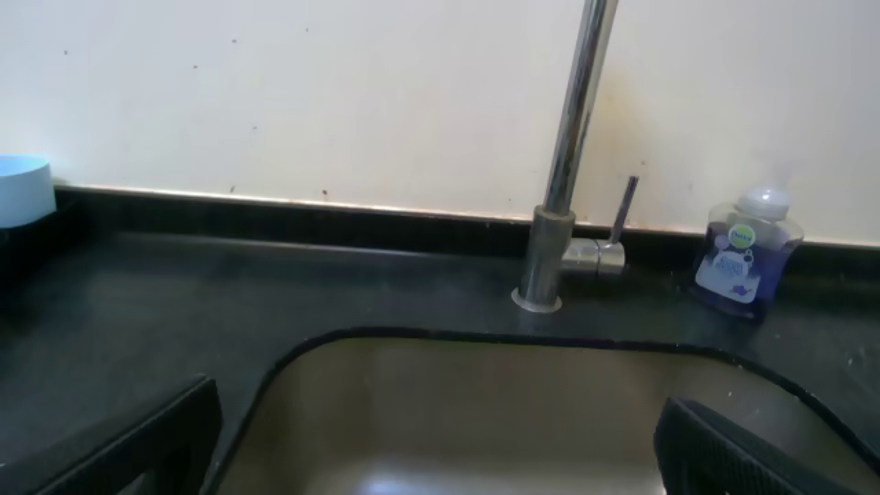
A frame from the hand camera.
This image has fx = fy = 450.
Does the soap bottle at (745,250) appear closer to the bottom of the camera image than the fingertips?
no
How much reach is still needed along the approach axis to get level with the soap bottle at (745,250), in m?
0.313
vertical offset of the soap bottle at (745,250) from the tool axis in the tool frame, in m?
down 0.125
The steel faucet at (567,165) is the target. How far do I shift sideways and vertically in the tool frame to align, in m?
right 0.100 / down 0.036
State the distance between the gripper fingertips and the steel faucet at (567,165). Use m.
0.309
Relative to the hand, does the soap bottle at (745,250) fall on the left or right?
right
